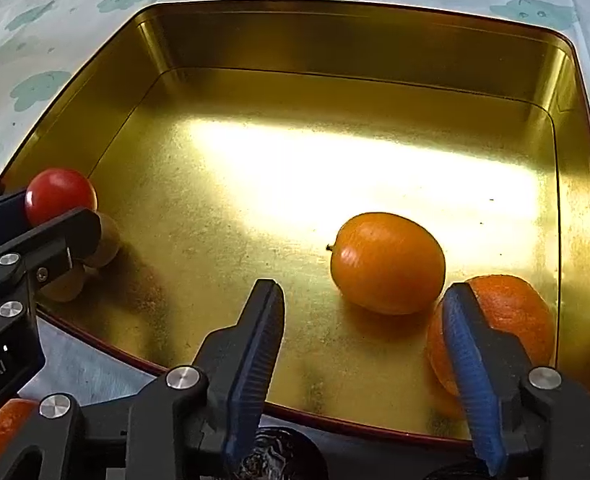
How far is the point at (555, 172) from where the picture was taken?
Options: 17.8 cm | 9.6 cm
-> 17.8 cm
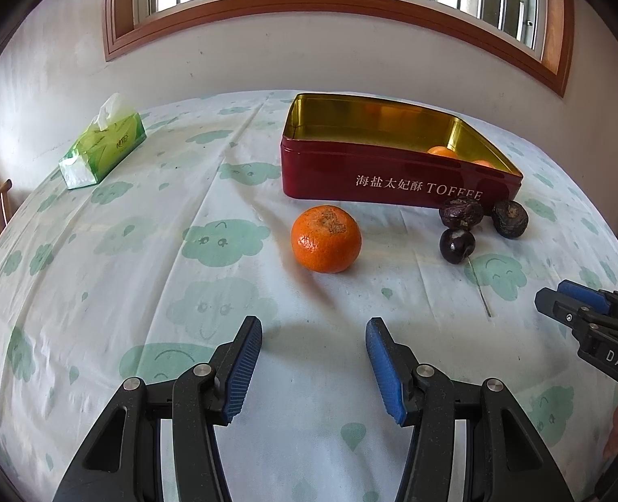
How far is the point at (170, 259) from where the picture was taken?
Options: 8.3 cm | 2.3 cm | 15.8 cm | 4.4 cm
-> 15.8 cm
